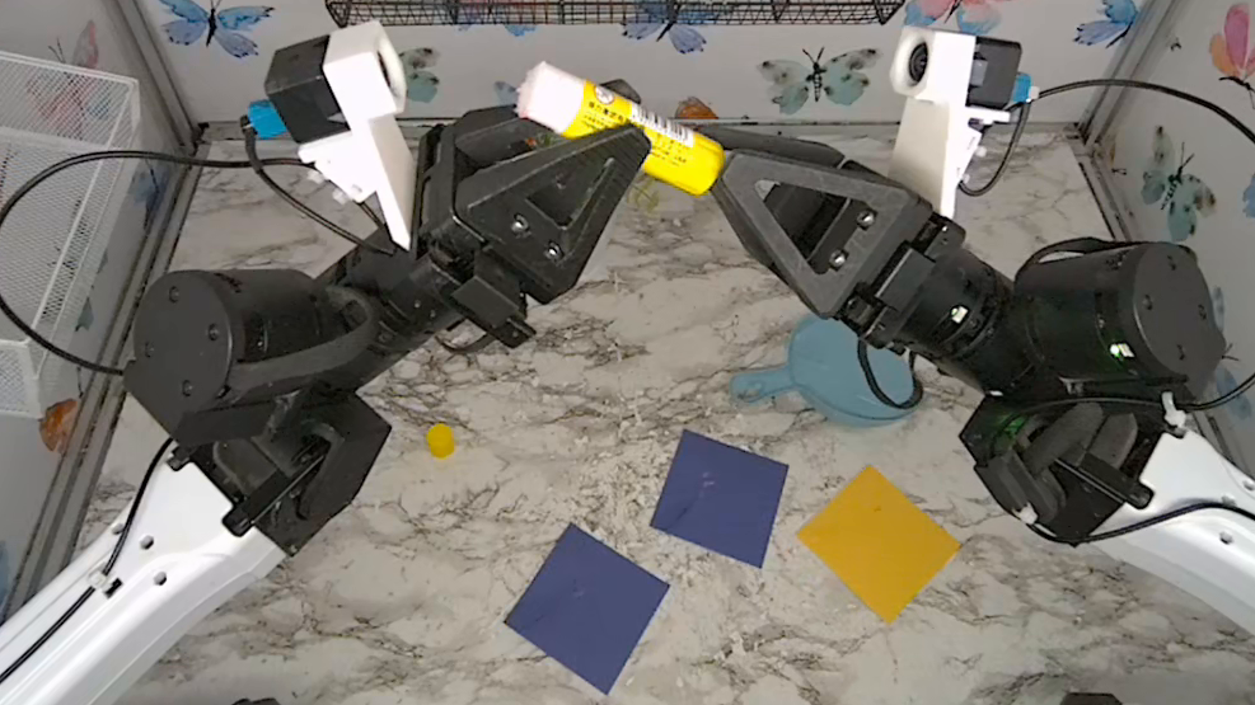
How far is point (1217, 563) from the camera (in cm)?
44.1
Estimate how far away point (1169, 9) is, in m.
1.097
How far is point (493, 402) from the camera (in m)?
0.994
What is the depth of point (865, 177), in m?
0.406
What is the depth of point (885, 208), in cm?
40.5
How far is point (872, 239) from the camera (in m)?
0.408
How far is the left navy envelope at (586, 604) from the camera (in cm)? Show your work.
Physical size ≈ 11.0 cm
Edges: (534, 570), (637, 639)
Size in the image = √((637 - 534)² + (639 - 570)²) = 124 px
Focal length ≈ 960 px
Distance from the camera = focal length · physical size / size in the image = 960 · 11.0 / 124 = 85.2 cm
